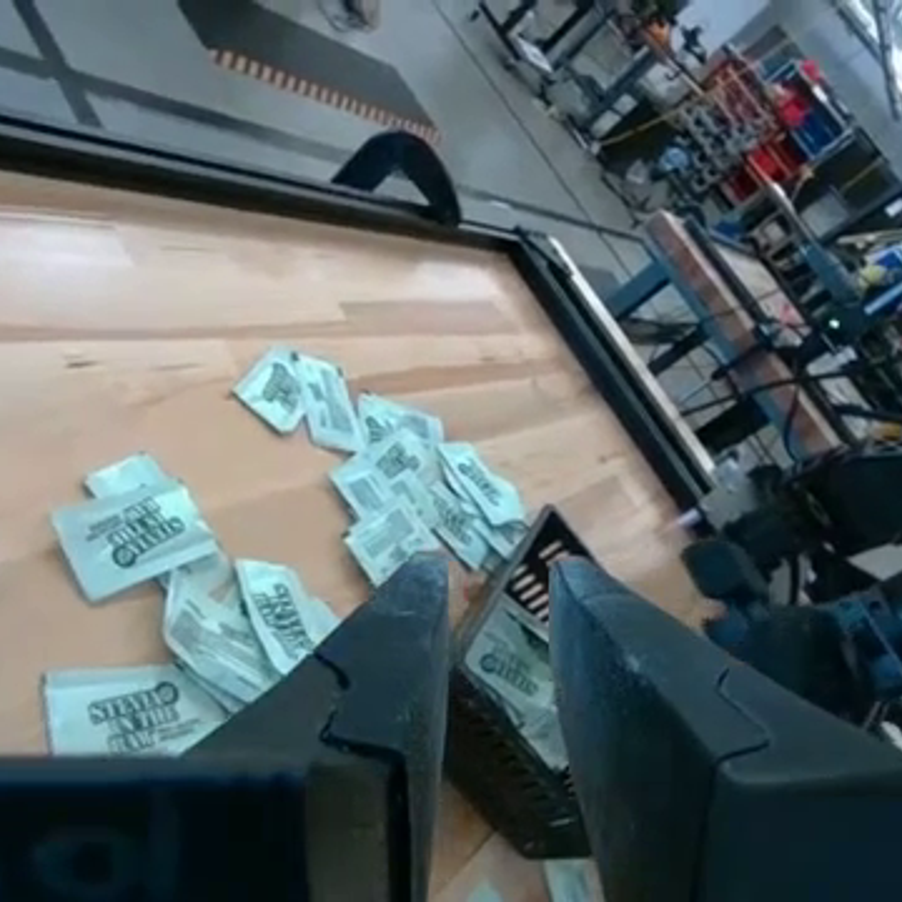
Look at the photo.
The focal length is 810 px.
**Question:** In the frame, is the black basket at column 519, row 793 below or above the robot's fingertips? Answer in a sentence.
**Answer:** The black basket at column 519, row 793 appears below the robot's fingertips in the frame.

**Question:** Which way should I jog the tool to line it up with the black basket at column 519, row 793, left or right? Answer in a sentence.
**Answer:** The answer is right.

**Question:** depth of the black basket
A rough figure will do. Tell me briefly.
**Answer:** 331 millimeters or so.

